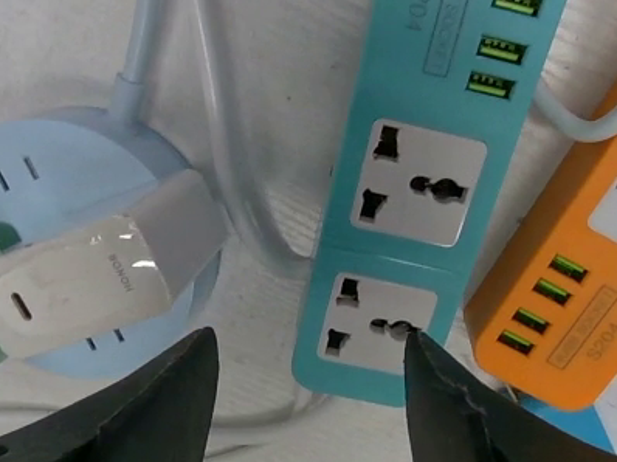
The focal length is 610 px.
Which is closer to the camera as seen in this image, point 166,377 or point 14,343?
point 166,377

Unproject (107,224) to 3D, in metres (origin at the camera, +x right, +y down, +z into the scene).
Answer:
(-0.050, -0.002, 0.155)

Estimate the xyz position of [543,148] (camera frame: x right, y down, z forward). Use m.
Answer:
(0.083, -0.029, 0.213)

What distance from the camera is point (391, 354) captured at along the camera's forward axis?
20.1cm

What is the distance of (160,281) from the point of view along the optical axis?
158 millimetres

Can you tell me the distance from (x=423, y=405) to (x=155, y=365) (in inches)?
2.07

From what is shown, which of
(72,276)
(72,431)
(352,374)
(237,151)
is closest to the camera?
(72,431)

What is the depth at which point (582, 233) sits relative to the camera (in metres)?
0.19

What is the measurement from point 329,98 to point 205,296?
0.09m

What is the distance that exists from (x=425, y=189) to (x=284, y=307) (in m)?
0.09

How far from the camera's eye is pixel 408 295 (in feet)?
0.63

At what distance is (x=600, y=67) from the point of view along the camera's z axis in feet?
0.67

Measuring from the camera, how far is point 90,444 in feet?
0.26

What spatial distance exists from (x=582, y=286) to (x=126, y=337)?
0.538 feet

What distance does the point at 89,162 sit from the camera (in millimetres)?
211

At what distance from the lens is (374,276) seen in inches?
7.50

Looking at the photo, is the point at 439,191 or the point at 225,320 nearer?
the point at 439,191
